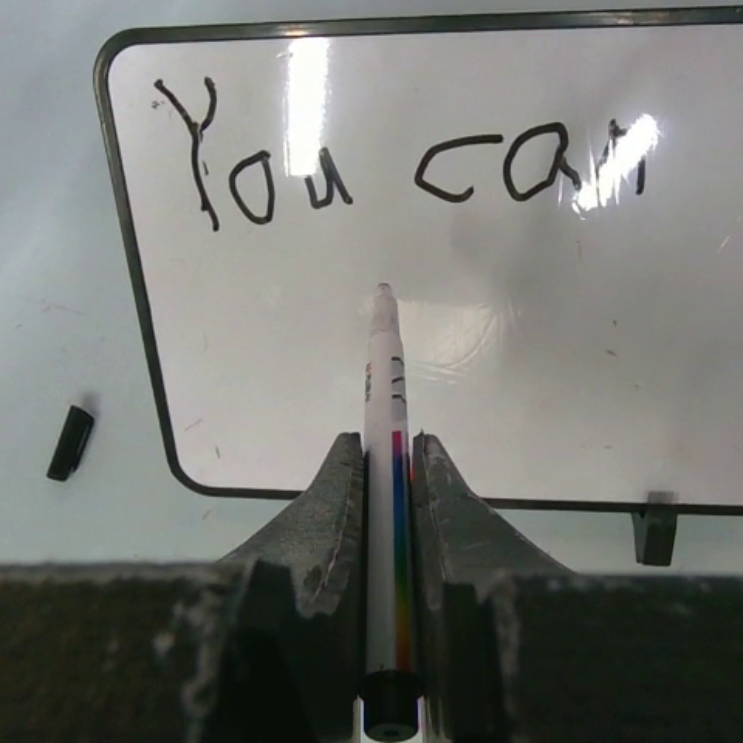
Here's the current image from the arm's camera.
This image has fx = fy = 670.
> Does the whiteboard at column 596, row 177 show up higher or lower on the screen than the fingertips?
Higher.
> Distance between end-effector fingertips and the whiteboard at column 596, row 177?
Approximately 0.157 metres.
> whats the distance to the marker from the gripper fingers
0.069 metres.
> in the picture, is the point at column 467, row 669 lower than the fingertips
Yes.
